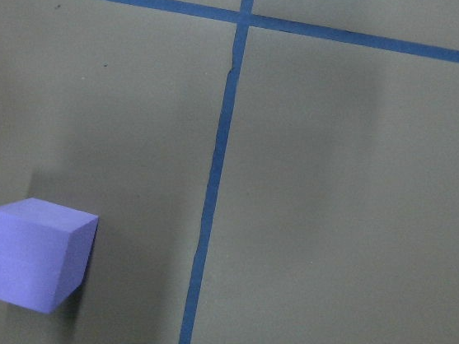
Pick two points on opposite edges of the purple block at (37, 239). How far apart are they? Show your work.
Actual size: about 8.2 cm
Edge pixels: (20, 305), (48, 202)
Apparent size = sqrt((48 - 20)^2 + (305 - 202)^2) = 107 px
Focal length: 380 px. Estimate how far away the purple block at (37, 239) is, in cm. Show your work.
Depth = focal length * actual size / apparent size = 380 * 8.2 / 107 = 29.1 cm
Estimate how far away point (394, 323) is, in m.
0.321
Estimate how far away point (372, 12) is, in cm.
32.0
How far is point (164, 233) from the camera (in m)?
0.324
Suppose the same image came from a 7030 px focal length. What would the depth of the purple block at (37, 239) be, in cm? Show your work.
Depth = focal length * actual size / apparent size = 7030 * 8.2 / 107 = 538.7 cm
